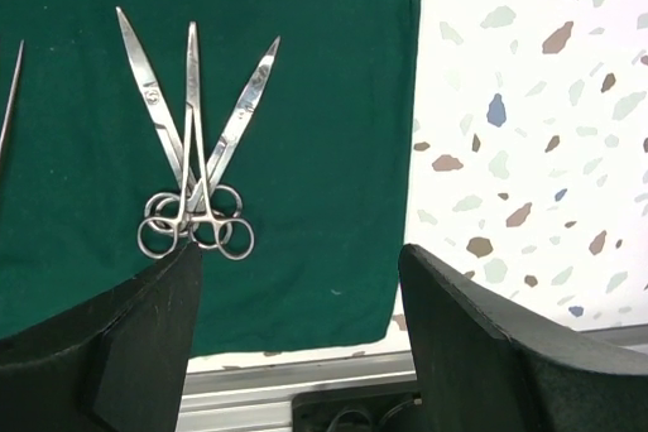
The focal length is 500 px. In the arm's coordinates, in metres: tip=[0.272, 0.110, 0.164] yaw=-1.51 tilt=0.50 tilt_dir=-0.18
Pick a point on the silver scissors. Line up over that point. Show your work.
Silver scissors: pixel (195, 210)
Going straight down, the gripper lands at: (269, 125)
Error right in the picture ≈ -0.046 m
Error up in the picture ≈ -0.051 m
Picture right, in the arm's axes = (cos(yaw), sin(yaw)) = (cos(-1.51), sin(-1.51)) = (0.061, -0.998)
Picture up, in the arm's axes = (-sin(yaw), cos(yaw)) = (0.998, 0.061)
Move = error right · picture right + error up · picture up = -0.046 · (0.061, -0.998) + (-0.051) · (0.998, 0.061) = (-0.054, 0.043) m
Target = tip + move = (0.272, 0.110) + (-0.054, 0.043) = (0.218, 0.153) m
Distance to move = √((-0.054)² + 0.043²) = 0.069 m
Already lined up (within 0.02 m)? 0.069 ≥ 0.02, so no
